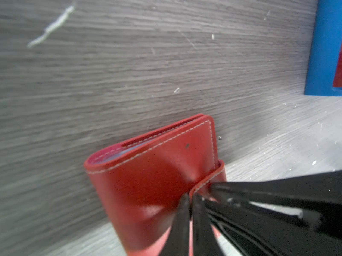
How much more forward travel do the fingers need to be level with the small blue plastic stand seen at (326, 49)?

10.2 centimetres

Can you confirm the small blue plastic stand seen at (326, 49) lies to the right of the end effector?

yep

